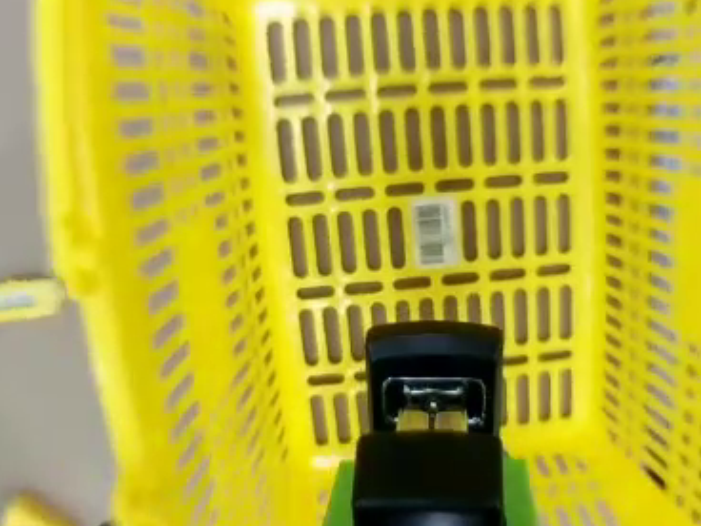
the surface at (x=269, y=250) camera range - 379 mm
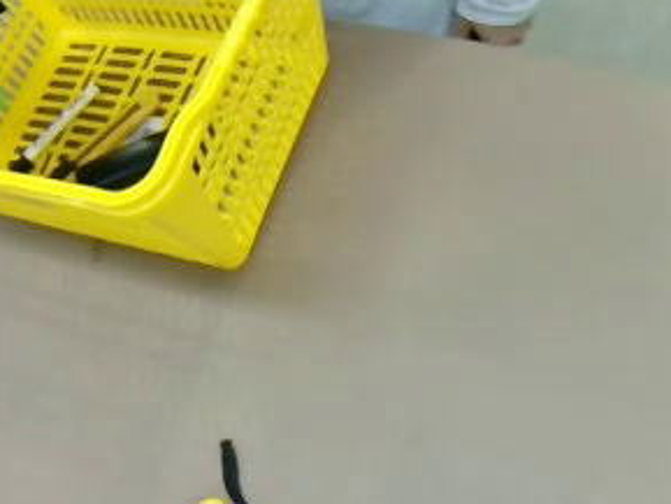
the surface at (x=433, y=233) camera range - 589 mm
